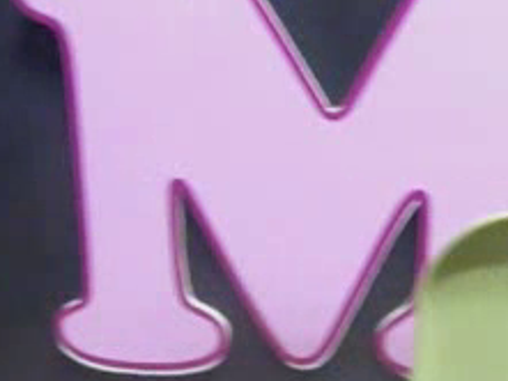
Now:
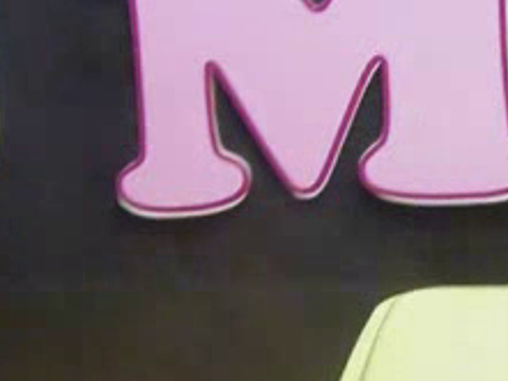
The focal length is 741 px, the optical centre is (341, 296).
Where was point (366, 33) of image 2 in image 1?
[403, 155]
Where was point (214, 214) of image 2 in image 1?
[182, 375]
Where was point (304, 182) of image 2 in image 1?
[302, 350]
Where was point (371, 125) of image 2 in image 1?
[398, 285]
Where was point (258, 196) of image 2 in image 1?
[240, 360]
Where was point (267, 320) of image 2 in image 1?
out of view
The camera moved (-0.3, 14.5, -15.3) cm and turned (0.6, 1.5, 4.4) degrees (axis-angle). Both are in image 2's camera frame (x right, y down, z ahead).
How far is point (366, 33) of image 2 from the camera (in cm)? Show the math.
Same point in image 1: (403, 155)
Lens distortion: too large to triangulate
Depth by eye: about 52.9 cm
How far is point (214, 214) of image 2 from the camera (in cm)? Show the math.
Same point in image 1: (182, 375)
Lens distortion: too large to triangulate
Depth by eye: about 61.0 cm
